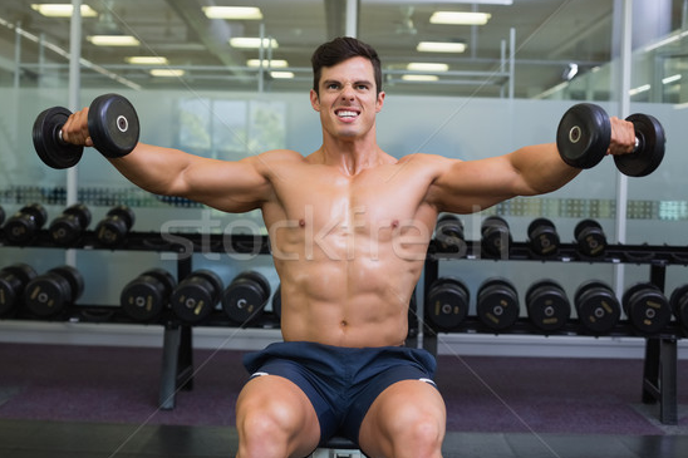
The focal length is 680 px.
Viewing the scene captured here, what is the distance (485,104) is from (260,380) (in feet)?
10.8

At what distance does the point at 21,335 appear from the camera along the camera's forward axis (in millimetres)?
4568

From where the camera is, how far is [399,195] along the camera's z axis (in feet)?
6.23

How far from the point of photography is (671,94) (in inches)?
173

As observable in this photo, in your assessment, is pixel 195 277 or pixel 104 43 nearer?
pixel 195 277

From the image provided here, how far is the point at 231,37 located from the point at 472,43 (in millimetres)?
1609

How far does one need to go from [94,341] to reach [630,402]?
334 centimetres

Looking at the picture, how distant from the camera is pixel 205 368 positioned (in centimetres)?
404

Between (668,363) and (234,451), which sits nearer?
(234,451)

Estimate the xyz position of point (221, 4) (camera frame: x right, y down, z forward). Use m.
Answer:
(-0.82, -1.50, 4.52)

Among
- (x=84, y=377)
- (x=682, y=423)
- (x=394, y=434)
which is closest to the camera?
(x=394, y=434)

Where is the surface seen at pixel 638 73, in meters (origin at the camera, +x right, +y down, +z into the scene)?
(1.91, -1.01, 4.44)

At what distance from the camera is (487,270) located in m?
4.59

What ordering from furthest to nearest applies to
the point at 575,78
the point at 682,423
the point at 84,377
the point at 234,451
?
the point at 575,78
the point at 84,377
the point at 682,423
the point at 234,451

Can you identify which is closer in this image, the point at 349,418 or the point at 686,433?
the point at 349,418

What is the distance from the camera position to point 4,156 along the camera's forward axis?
454 cm

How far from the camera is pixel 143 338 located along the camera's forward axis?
4553 millimetres

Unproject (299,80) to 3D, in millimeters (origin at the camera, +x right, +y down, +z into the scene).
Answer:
(-296, -983, 4508)

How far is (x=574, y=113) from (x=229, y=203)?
962 millimetres

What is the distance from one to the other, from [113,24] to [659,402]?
399 cm

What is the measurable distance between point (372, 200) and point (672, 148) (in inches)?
129

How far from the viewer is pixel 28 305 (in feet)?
11.0

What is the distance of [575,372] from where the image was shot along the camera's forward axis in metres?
4.19
